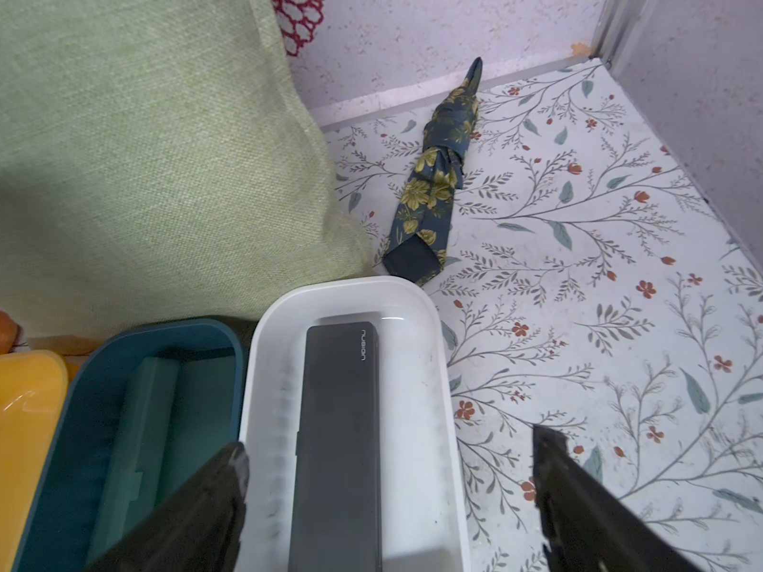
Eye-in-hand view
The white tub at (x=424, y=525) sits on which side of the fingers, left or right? Right.
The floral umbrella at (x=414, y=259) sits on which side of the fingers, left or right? Right.
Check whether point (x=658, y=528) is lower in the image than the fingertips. Yes.
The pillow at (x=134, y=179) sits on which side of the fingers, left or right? Left.
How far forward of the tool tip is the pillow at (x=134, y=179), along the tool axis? 13.5 cm.
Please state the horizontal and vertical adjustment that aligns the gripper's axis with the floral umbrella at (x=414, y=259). Right by 2.5 cm, then down by 5.1 cm.
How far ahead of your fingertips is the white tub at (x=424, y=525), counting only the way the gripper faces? 8.7 cm.
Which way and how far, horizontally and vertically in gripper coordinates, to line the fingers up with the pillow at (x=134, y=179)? Left by 15.7 cm, then up by 5.2 cm.
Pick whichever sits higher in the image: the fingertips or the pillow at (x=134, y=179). The pillow at (x=134, y=179).
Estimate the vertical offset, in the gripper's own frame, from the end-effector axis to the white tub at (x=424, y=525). Down by 19.5 cm.
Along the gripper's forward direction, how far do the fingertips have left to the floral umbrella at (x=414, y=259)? 26.5 cm.
